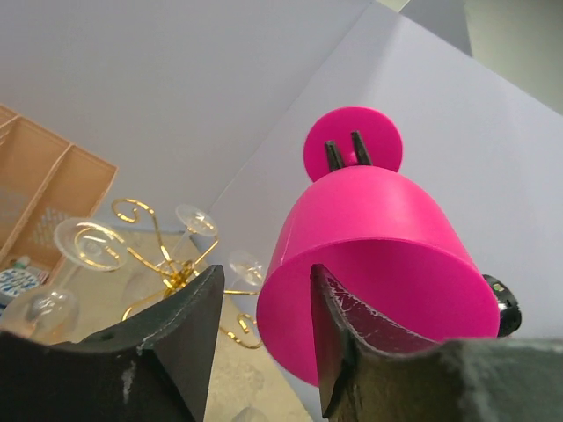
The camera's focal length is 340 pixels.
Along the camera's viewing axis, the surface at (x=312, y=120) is 1.023 meters out.
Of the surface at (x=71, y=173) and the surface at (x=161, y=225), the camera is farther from the surface at (x=161, y=225).
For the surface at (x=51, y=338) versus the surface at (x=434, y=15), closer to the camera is the surface at (x=51, y=338).
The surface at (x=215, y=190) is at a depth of 1.132 meters.
